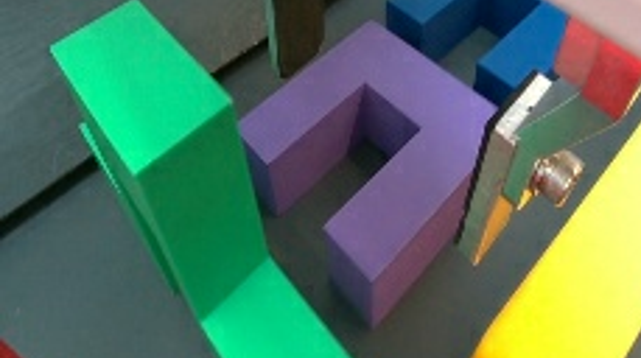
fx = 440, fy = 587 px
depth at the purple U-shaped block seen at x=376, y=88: 23.0 centimeters
